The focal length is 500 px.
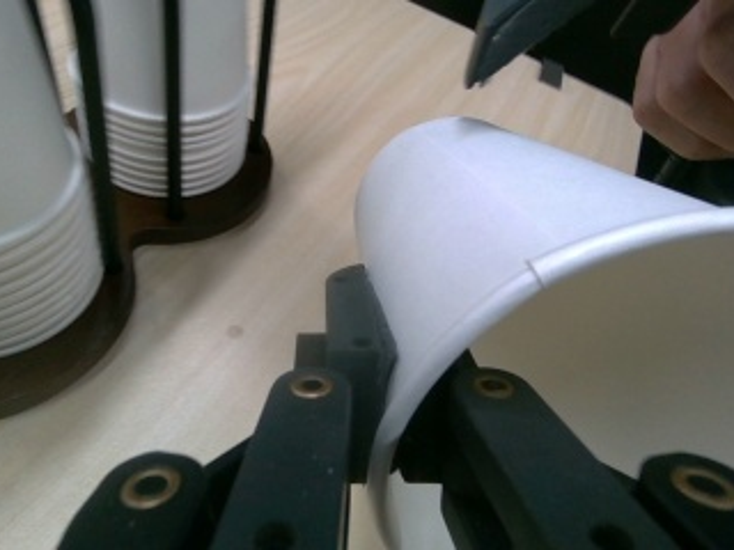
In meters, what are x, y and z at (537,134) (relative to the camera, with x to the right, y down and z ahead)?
(0.123, -0.103, 0.372)

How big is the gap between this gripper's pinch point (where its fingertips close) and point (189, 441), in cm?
9.8

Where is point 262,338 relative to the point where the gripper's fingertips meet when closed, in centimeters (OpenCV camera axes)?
(-4.4, 1.9, 9.0)

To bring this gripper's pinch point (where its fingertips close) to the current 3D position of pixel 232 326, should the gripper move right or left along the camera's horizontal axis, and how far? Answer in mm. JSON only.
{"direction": "left", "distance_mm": 56}

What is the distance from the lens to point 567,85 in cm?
43.9

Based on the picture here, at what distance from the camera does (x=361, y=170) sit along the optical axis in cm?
29.1

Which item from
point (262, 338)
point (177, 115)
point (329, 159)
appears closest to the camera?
point (177, 115)

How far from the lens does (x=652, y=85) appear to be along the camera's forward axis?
0.19m

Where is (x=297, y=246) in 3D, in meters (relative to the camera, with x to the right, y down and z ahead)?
(-0.034, -0.014, 0.240)

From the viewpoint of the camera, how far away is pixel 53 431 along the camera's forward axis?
0.16 metres

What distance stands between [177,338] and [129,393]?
2.8 cm

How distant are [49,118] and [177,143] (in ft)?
0.19

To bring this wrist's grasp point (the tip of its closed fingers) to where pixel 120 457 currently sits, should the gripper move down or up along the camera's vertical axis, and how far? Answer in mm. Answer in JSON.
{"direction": "down", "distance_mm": 54}

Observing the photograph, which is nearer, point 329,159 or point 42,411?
point 42,411

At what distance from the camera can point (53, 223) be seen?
0.14m

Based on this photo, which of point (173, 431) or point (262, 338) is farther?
point (262, 338)

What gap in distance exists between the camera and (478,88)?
39.2cm

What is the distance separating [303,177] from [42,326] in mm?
154

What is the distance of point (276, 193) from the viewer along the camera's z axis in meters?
0.26

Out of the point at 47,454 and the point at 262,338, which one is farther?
the point at 262,338

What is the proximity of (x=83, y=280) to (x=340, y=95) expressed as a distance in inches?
8.81

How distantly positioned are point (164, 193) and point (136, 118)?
38 mm

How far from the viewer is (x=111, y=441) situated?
162mm

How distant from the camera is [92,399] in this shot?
0.552ft

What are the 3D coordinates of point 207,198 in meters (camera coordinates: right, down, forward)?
(-0.075, -0.036, 0.228)

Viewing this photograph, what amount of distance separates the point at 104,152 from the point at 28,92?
30 mm

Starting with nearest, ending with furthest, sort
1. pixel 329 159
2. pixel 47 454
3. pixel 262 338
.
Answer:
pixel 47 454, pixel 262 338, pixel 329 159
